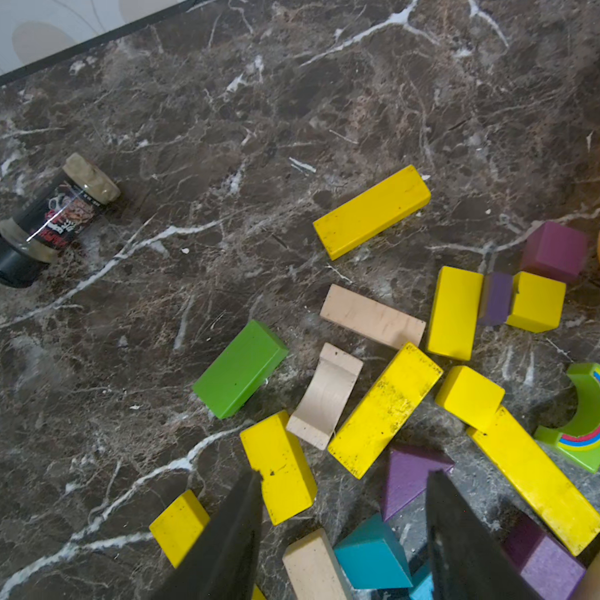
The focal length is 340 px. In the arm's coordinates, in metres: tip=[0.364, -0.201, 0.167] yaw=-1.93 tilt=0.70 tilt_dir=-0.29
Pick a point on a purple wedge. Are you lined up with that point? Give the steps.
Purple wedge: pixel (413, 472)
Spot straight below the gripper: (356, 427)
Gap right in the picture ≈ 0.035 m
Gap up in the picture ≈ -0.024 m
Picture right, in the arm's axes = (cos(yaw), sin(yaw)) = (cos(-1.93), sin(-1.93)) = (-0.352, -0.936)
Picture up, in the arm's axes = (-sin(yaw), cos(yaw)) = (0.936, -0.352)
Move = gap right × picture right + gap up × picture up = 0.035 × (-0.352, -0.936) + (-0.024) × (0.936, -0.352) = (-0.035, -0.024) m
Goal = tip + move = (0.364, -0.201) + (-0.035, -0.024) = (0.329, -0.225) m
Distance to move = √((-0.035)² + (-0.024)²) = 0.042 m
Lined up (within 0.02 m)? 0.042 ≥ 0.02, so no
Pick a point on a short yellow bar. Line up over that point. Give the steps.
Short yellow bar: pixel (280, 468)
Spot straight below the gripper: (356, 427)
Gap right in the picture ≈ -0.049 m
Gap up in the picture ≈ -0.023 m
Picture right, in the arm's axes = (cos(yaw), sin(yaw)) = (cos(-1.93), sin(-1.93)) = (-0.352, -0.936)
Picture up, in the arm's axes = (-sin(yaw), cos(yaw)) = (0.936, -0.352)
Move = gap right × picture right + gap up × picture up = -0.049 × (-0.352, -0.936) + (-0.023) × (0.936, -0.352) = (-0.004, 0.054) m
Goal = tip + move = (0.364, -0.201) + (-0.004, 0.054) = (0.360, -0.147) m
Distance to move = √((-0.004)² + 0.054²) = 0.054 m
Already lined up (within 0.02 m)? 0.054 ≥ 0.02, so no
